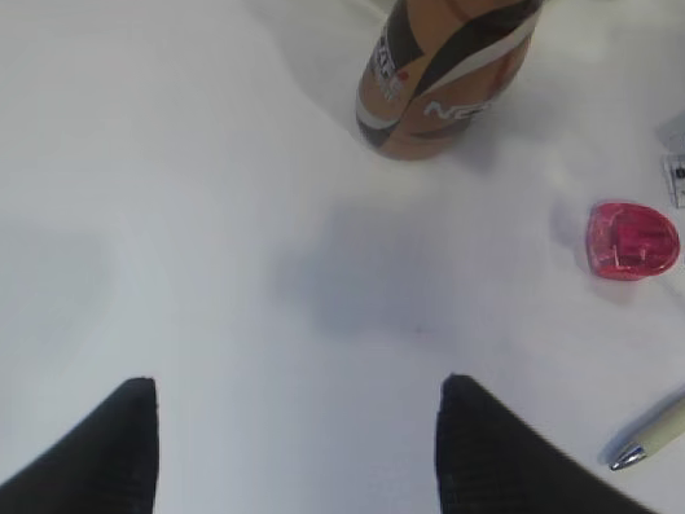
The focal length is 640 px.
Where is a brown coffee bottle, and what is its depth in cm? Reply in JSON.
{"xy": [451, 48], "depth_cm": 23.7}
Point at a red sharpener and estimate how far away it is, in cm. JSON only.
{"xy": [632, 242], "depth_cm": 31.7}
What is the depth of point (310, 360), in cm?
30.3
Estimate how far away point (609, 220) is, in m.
0.32
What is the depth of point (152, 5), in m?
0.34
